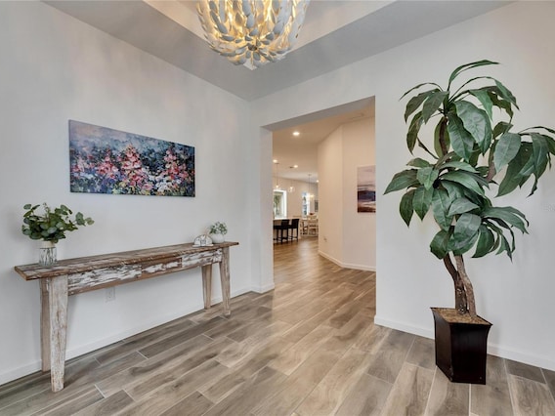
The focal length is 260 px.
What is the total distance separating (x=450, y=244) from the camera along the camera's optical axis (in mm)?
1666

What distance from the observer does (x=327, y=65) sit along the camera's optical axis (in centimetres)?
288

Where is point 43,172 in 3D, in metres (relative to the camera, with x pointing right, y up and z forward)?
(-1.80, 0.27, 1.91)

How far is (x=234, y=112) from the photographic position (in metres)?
3.57

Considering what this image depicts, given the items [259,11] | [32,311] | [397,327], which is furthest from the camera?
[397,327]

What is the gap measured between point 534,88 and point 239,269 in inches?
135

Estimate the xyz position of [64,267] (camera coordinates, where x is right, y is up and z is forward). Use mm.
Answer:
(-1486, -411, 1734)

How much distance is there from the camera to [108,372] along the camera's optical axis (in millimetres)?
1854

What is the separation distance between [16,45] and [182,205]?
1.79 metres

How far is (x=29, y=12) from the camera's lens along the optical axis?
1865mm

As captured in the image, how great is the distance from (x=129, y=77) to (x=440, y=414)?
3.51 metres

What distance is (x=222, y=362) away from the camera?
1984 mm

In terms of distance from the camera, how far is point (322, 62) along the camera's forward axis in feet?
9.26

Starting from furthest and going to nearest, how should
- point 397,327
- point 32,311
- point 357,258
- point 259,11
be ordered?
point 357,258, point 397,327, point 32,311, point 259,11

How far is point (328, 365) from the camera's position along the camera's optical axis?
77.5 inches

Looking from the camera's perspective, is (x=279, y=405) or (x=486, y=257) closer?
(x=279, y=405)

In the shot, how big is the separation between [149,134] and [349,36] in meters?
2.14

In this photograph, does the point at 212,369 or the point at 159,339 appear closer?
the point at 212,369

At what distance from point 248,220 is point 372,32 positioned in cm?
259

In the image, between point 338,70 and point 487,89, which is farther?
point 338,70

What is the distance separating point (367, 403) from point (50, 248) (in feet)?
7.77

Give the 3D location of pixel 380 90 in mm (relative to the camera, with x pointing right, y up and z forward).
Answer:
(1035, 1191, 2674)

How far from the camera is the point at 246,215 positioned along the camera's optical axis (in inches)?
148
